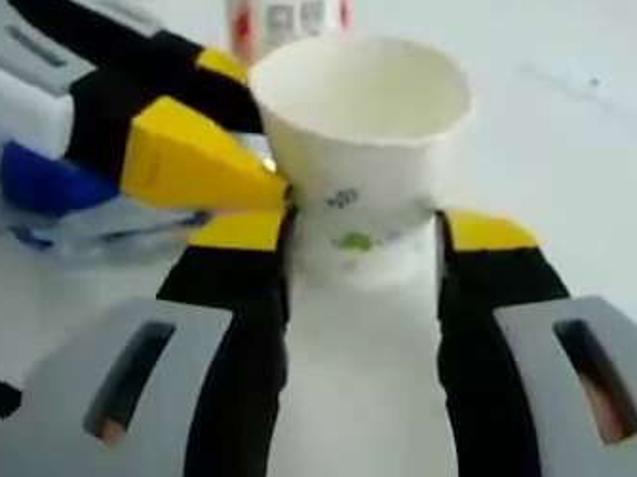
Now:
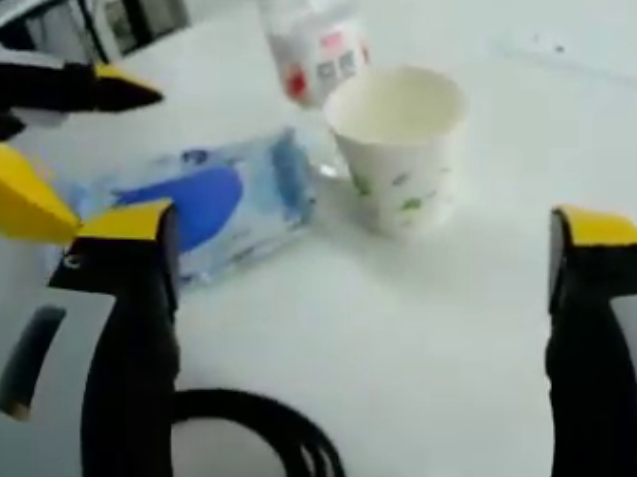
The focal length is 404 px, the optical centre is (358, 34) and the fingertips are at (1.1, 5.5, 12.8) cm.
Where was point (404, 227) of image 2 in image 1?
[343, 271]
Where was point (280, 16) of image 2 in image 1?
out of view
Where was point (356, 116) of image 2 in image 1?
[305, 91]
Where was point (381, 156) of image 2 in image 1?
[319, 154]
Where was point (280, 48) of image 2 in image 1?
out of view
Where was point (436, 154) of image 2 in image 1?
[406, 170]
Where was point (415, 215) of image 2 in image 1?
[362, 259]
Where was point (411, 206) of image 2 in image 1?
[356, 244]
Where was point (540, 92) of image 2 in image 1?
[565, 128]
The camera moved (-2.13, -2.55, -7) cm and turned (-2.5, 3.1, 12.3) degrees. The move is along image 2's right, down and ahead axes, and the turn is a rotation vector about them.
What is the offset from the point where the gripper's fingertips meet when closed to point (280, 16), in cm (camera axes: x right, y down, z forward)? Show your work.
Same point in image 1: out of view, so can't triangulate
Depth by eye ≈ 22.4 cm
Right of the camera = (x − centre x) × depth ÷ focal length = (280 − 358) × 22.4 ÷ 404 = -4.3 cm
Down from the camera = (y − centre y) × depth ÷ focal length = (16 − 34) × 22.4 ÷ 404 = -1.0 cm
Offset = (right, down, depth) − fingertips = (-4.3, -1.0, 22.4) − (1.1, 5.5, 12.8) = (-5.4, -6.5, 9.6) cm
Would closing now pinch that exact spot? no
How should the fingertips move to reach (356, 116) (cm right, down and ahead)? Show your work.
Same point in image 1: (305, 91)
Lens distortion: small
Without the rotation = (305, 91) rotated by (2.5, -3.1, -12.3) degrees = (295, 86)
Shift in x = 295 − 356 = -61 px
Pixels from centre = 295 − 358 = -63 px
Depth = (focal length × move right − pixels from centre × move ahead) ÷ shift = (404 × (-2.13) − (-63) × (-7)) ÷ (-61) = (-860.52 − 441) ÷ (-61) = -1301.52 ÷ (-61) = 21.3 cm
Right of the camera = (x − centre x) × depth ÷ focal length = (356 − 358) × 21.3 ÷ 404 = -0.1 cm
Down from the camera = (y − centre y) × depth ÷ focal length = (116 − 34) × 21.3 ÷ 404 = 4.3 cm
Offset = (right, down, depth) − fingertips = (-0.1, 4.3, 21.3) − (1.1, 5.5, 12.8) = (-1.2, -1.2, 8.5) cm
Would closing now pinch that exact spot? no
